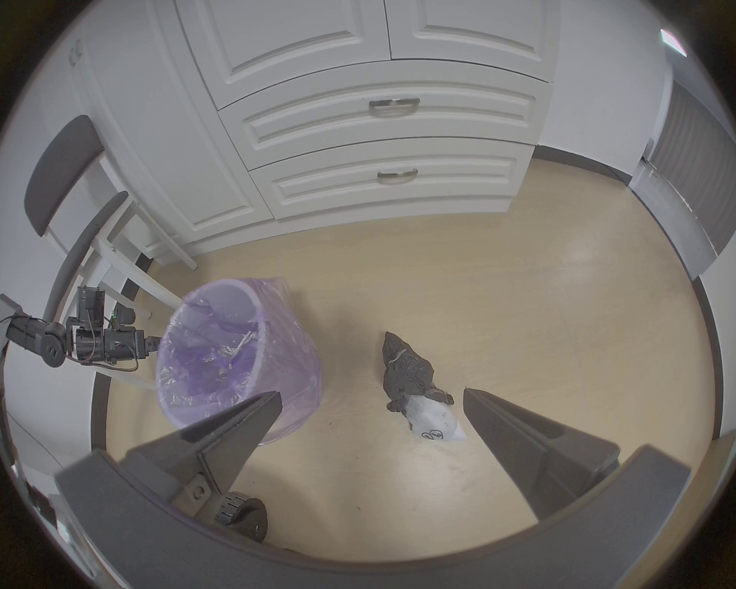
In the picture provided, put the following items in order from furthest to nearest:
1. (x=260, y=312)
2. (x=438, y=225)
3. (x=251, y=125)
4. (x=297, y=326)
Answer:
(x=438, y=225) → (x=251, y=125) → (x=297, y=326) → (x=260, y=312)

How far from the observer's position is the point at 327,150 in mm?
422

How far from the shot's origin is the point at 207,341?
0.959 ft

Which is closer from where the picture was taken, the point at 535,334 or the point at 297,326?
the point at 297,326

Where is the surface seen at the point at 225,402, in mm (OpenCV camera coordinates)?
(-162, 121, 178)

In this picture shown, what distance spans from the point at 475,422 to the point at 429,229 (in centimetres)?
59.6

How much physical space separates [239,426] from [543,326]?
594 millimetres

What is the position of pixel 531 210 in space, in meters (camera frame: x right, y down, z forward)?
(0.629, -0.324, 0.596)

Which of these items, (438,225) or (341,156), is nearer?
(341,156)

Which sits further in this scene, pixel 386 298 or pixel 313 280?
pixel 313 280

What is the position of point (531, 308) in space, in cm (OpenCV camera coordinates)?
(42.1, 3.4, 42.3)

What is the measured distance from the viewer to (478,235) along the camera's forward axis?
0.560 m

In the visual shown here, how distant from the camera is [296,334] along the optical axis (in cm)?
27.0

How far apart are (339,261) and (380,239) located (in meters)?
0.145

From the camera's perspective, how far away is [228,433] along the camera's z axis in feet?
0.155

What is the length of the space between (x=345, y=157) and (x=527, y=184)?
0.826m

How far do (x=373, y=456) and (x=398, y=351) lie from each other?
22.3 cm

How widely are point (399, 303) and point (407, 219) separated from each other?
0.309 meters

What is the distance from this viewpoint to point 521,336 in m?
0.394

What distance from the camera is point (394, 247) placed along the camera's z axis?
0.573 meters

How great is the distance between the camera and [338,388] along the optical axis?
15.71 inches

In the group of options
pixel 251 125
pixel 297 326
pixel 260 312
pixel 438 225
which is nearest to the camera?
pixel 260 312

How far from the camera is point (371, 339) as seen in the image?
1.462ft
